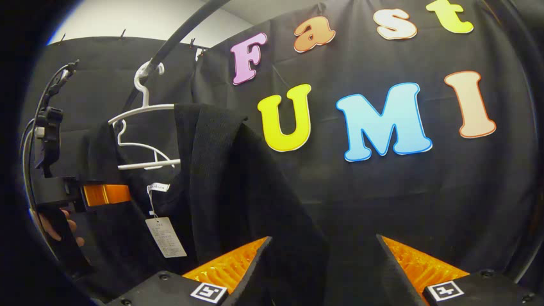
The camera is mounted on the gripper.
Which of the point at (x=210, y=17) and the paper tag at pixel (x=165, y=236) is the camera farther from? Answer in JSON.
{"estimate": "point at (x=210, y=17)"}
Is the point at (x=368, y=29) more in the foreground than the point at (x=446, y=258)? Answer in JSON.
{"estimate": false}
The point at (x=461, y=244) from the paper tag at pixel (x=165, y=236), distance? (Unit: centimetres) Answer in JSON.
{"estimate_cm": 95.6}
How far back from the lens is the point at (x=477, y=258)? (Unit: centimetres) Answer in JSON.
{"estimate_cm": 40.5}
